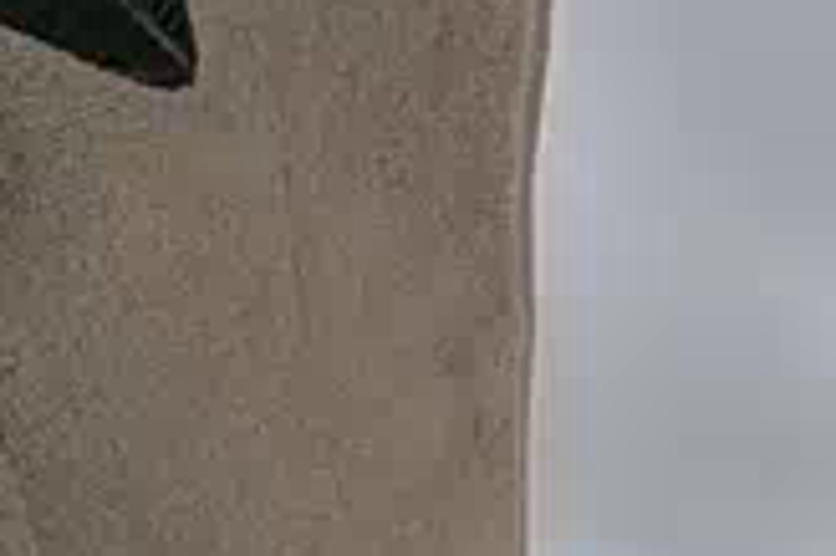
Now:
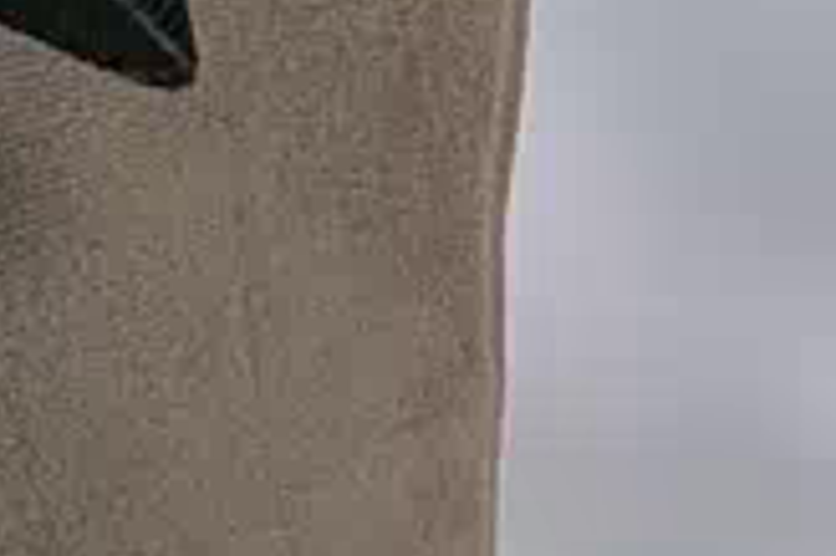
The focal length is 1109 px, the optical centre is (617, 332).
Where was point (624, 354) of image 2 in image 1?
[637, 247]
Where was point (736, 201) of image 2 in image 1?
[748, 93]
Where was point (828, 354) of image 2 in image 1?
out of view
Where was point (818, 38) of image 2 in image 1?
out of view
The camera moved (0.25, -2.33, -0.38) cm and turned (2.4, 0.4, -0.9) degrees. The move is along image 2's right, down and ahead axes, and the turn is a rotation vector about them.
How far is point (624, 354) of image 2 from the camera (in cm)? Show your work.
Match in image 1: (637, 247)
Lens distortion: small
Without the rotation = (637, 247) rotated by (-2.4, -0.4, 0.9) degrees = (630, 294)
Disparity in y = 294 - 354 = -60 px
Pixels from centre = 294 - 332 = -38 px
Depth = (focal length × move down - pixels from centre × move ahead) / disparity = (1109 × (-2.33) - (-38) × (-0.38)) / (-60) = (-2583.97 - 14.44) / (-60) = -2598.41 / (-60) = 43.3 cm
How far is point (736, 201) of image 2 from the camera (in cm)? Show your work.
Match in image 1: (748, 93)
Lens distortion: small
Without the rotation = (748, 93) rotated by (-2.4, -0.4, 0.9) degrees = (742, 143)
Disparity in y = 143 - 201 = -58 px
Pixels from centre = 143 - 332 = -189 px
Depth = (focal length × move down - pixels from centre × move ahead) / disparity = (1109 × (-2.33) - (-189) × (-0.38)) / (-58) = (-2583.97 - 71.82) / (-58) = -2655.79 / (-58) = 45.8 cm
